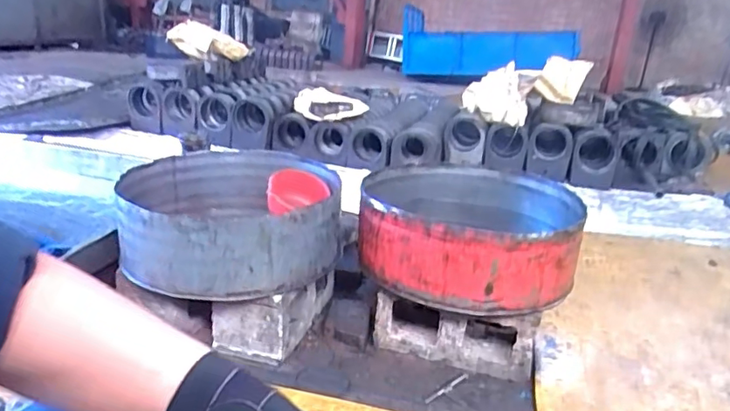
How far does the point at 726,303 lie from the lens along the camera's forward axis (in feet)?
5.374

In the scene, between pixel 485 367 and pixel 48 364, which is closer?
pixel 48 364

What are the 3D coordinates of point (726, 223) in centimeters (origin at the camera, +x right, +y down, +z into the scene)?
(144.1, 7.1, 222.1)

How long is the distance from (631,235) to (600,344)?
33.83 inches

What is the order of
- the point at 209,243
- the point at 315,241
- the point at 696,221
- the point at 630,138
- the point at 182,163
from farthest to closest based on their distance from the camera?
the point at 630,138 > the point at 696,221 > the point at 182,163 > the point at 315,241 > the point at 209,243

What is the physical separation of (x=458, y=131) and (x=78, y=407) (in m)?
2.715

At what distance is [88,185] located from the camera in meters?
2.122

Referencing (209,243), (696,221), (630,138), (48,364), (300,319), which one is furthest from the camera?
(630,138)

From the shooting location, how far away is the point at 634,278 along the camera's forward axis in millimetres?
1794

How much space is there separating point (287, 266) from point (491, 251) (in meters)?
0.451

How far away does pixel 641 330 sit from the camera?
148.0 cm

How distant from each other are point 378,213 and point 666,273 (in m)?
1.102

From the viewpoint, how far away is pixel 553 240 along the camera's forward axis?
116.9 centimetres

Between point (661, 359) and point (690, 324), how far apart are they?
238 millimetres

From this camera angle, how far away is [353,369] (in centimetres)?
132.0

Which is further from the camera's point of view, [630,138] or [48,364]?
[630,138]

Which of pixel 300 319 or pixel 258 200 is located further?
pixel 258 200

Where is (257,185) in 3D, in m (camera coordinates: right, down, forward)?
(-0.334, -0.061, 1.725)

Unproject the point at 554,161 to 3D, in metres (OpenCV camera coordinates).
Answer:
(0.928, -0.216, 2.732)

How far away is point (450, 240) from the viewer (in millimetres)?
1169

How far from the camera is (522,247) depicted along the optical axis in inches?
45.40

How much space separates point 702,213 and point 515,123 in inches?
35.31

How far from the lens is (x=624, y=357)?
138.3cm
